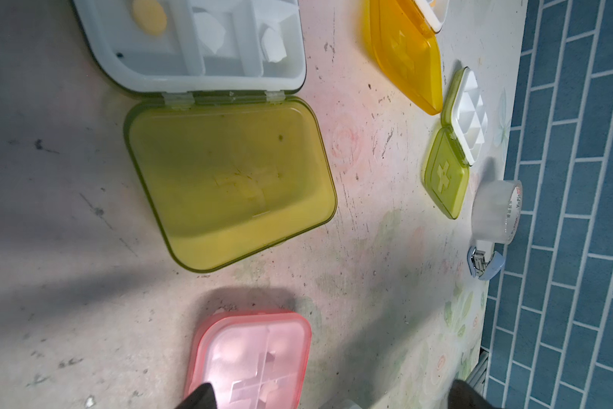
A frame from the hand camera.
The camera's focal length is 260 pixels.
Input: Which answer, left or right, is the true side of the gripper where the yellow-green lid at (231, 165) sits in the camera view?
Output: Left
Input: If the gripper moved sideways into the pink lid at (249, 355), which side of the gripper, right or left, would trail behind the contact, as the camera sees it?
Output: Right
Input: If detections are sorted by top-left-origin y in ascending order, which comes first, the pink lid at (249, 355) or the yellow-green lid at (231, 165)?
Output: The yellow-green lid
